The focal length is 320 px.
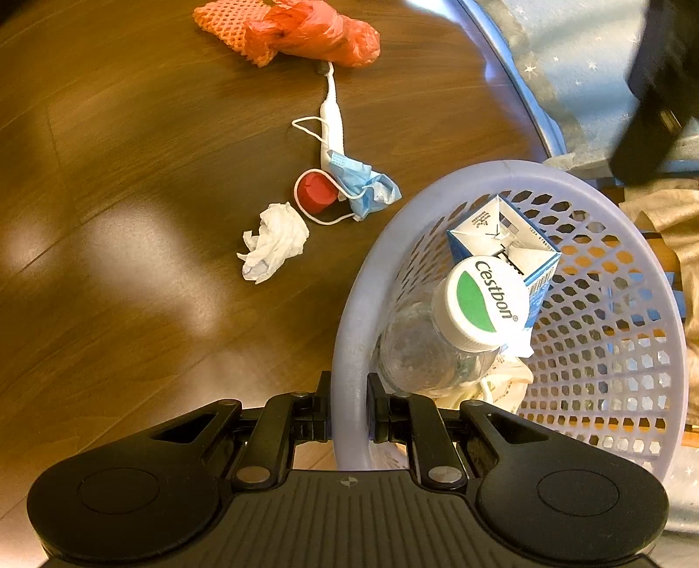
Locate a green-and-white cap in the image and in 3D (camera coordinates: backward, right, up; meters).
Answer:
[480,301], at (-0.092, 0.046, 0.000)

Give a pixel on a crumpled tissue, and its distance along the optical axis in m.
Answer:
[275,244], 0.231 m

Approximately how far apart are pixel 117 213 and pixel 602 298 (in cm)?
36.0

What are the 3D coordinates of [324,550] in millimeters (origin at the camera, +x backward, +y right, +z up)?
(-36, -1, -36)

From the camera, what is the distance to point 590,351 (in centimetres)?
17.1

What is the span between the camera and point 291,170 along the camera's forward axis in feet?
0.91

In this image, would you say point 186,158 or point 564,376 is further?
point 186,158

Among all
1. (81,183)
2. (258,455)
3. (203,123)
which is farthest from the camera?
(203,123)

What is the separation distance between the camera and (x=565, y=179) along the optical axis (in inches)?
5.22

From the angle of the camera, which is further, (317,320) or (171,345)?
(317,320)

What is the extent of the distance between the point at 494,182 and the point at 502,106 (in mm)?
525

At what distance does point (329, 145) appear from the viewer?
0.28 meters

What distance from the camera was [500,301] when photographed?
0.09 m

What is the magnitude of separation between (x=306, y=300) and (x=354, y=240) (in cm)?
7.6

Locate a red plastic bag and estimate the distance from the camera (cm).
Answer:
[288, 32], 21.8 cm

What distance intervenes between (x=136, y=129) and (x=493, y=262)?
0.28m

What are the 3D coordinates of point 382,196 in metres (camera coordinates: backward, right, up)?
(-0.262, 0.044, 0.089)

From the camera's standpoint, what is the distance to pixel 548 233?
6.45 inches

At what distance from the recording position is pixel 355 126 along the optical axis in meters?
0.31

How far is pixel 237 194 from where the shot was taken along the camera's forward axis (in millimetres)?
253

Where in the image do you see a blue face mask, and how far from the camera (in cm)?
[362, 184], 25.3 cm

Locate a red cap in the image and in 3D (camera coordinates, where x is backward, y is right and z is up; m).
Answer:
[316,189], at (-0.259, -0.012, 0.093)
